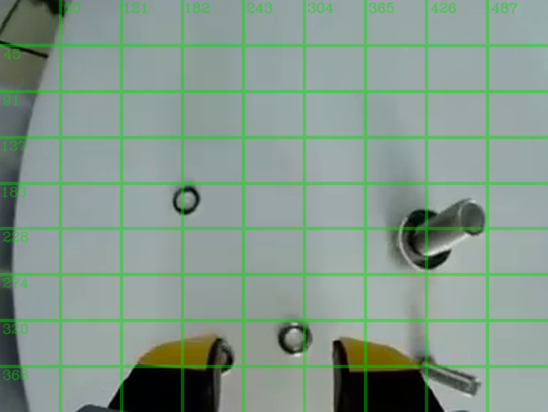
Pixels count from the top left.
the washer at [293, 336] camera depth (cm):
17.3
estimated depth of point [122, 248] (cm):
18.9
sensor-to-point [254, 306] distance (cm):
17.8
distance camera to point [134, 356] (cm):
16.9
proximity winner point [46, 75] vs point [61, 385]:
point [61, 385]
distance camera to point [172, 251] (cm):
18.8
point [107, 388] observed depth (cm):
16.1
